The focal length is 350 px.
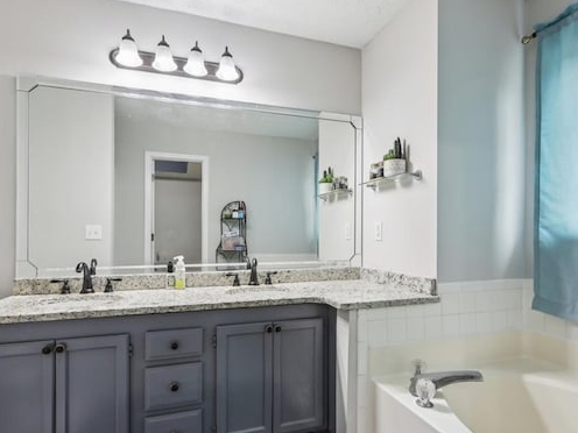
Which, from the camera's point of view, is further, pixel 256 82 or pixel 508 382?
pixel 256 82

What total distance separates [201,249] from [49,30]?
1.49 meters

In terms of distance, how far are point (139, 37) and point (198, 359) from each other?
6.16 feet

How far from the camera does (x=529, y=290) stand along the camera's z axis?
1.99 meters

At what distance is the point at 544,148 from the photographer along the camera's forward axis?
1.87 meters

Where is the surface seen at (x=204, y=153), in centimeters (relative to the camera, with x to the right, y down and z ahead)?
(-54, -40, 226)

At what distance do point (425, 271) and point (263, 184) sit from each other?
1173 mm

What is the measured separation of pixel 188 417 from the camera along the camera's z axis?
5.44 ft

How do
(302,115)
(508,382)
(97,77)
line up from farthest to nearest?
(302,115) > (97,77) > (508,382)

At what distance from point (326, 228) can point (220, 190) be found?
80cm

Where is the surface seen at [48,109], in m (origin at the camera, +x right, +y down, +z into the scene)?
(-1.33, -0.59, 1.95)

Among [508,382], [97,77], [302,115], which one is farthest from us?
[302,115]

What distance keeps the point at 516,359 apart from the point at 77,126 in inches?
111

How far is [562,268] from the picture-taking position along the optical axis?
176 centimetres

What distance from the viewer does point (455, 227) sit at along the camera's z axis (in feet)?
6.15

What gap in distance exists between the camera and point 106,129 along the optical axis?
207 cm

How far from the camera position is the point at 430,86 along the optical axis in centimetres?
191

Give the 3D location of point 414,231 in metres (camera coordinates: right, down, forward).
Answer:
(0.71, 0.08, 1.99)

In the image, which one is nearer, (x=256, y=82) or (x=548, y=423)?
(x=548, y=423)

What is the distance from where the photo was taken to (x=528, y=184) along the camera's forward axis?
2.02 m

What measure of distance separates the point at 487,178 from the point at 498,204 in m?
0.16

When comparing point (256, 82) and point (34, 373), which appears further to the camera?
point (256, 82)

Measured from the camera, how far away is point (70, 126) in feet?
6.54
